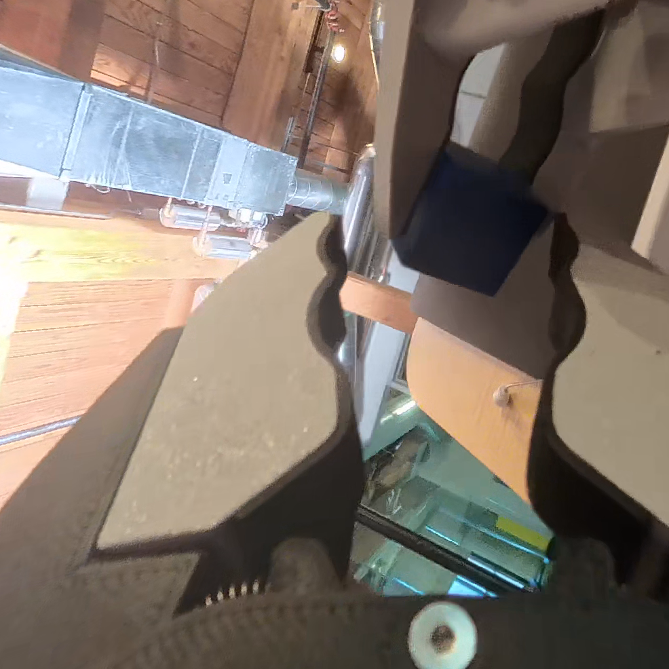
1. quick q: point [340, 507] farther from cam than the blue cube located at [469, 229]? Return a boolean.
False
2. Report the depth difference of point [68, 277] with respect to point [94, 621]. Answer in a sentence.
The depth offset of point [68, 277] relative to point [94, 621] is 2.32 metres.
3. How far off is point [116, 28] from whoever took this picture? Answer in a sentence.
Point [116, 28] is at a depth of 2.66 metres.
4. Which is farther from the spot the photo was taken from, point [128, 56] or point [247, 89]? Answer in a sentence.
Looking at point [128, 56] and point [247, 89], the one further back is point [247, 89].
